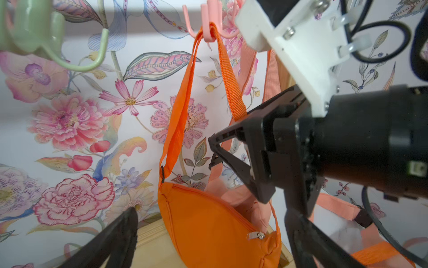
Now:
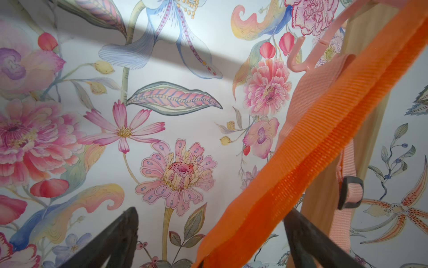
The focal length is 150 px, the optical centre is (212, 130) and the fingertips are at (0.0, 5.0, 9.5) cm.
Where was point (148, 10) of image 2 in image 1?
out of view
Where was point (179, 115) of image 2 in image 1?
[166, 77]
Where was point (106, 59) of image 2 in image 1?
[95, 49]
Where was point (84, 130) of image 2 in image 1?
[103, 106]
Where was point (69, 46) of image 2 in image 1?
[66, 47]
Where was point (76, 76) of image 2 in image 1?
[81, 70]
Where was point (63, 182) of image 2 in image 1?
[106, 141]
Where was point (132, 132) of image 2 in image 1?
[136, 99]
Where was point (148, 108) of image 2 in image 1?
[141, 78]
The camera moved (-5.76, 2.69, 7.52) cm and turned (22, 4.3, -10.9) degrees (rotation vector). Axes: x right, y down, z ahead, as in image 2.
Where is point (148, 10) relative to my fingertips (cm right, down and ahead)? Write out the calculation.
In image 1: out of view, so can't triangulate
Depth by eye: about 21.8 cm
Right of the camera: about -9.2 cm
Down from the camera: about -16.3 cm
From the fingertips = (right, down, depth) - fingertips = (-9.2, -16.3, 21.8) - (0.0, 5.0, 9.5) = (-9.2, -21.3, 12.3) cm
Is that point where the fingertips would close? no
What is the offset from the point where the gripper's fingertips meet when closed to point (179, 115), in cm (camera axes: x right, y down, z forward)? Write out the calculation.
In image 1: (166, 77)
Lens distortion: small, but non-square pixels can throw off triangulation
Depth by eye: about 26.5 cm
Right of the camera: about -5.7 cm
Down from the camera: about -2.5 cm
From the fingertips = (right, down, depth) - fingertips = (-5.7, -2.5, 26.5) - (0.0, 5.0, 9.5) = (-5.7, -7.5, 17.0) cm
Is that point where the fingertips would close? no
